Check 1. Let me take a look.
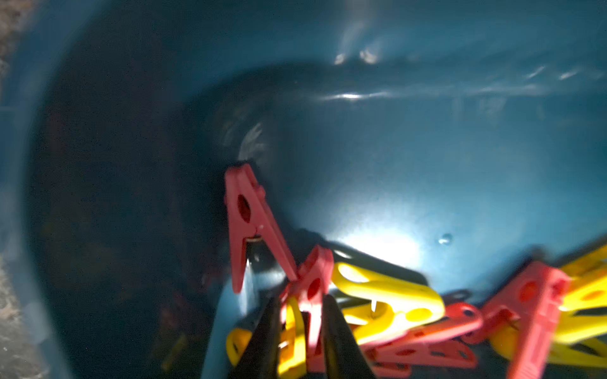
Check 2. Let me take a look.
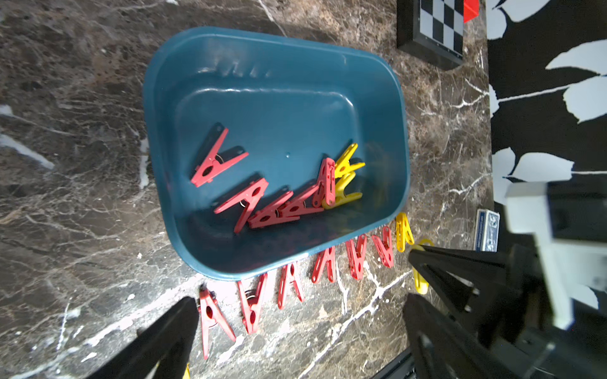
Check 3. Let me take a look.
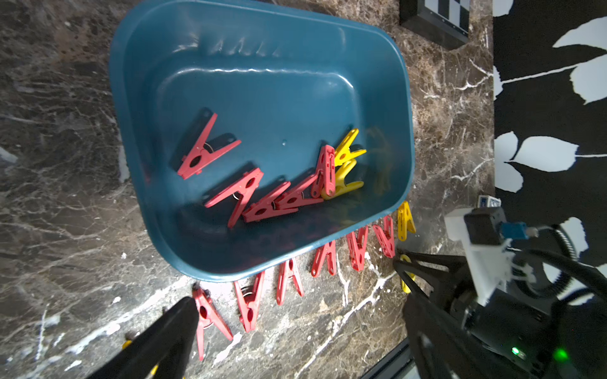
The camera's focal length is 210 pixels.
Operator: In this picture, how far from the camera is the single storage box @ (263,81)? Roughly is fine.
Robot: 0.21 m
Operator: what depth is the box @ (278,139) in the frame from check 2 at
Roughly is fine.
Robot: 0.23 m
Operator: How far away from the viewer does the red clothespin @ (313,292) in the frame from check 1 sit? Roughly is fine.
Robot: 0.10 m
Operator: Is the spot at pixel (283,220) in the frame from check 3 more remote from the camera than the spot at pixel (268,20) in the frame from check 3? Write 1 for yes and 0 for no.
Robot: 1
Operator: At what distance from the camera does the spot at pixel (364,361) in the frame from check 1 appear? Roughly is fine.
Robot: 0.06 m
